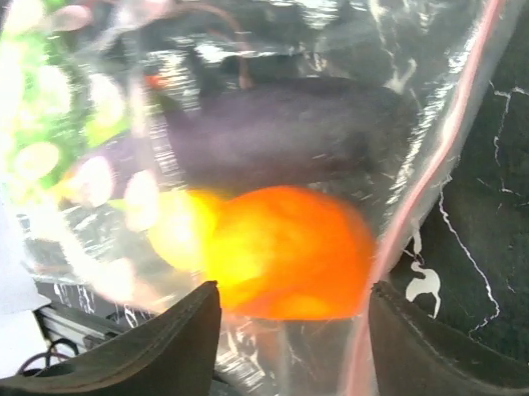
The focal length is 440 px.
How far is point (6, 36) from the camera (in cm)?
23.5
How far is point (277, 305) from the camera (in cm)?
19.5
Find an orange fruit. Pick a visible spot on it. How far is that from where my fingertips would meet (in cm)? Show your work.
Where the fingertips would meet: pixel (293, 288), depth ≈ 14.9 cm
Orange fruit: pixel (291, 245), depth ≈ 18.5 cm
Forward = object depth - fingertip depth = 18.5 - 14.9 = 3.6 cm
Right of the fingertips ≈ -0.2 cm
Down from the fingertips ≈ -1.4 cm
Distance = √(forward² + right² + down²) = √(3.6² + (-0.2)² + (-1.4)²) = 3.9 cm
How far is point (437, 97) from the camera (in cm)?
19.0
